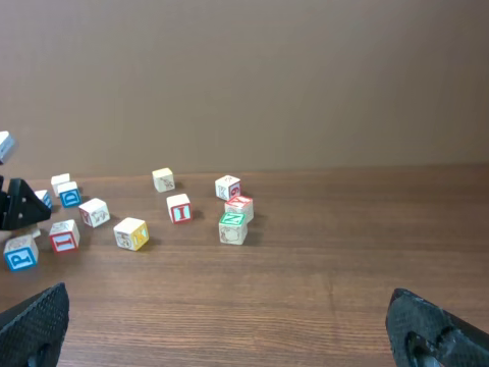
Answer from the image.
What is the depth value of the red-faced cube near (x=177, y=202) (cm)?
47.8 centimeters
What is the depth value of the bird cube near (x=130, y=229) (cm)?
42.3 centimeters
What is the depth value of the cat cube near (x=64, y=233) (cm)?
43.1 centimeters
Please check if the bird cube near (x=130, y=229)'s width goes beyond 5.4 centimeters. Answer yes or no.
no
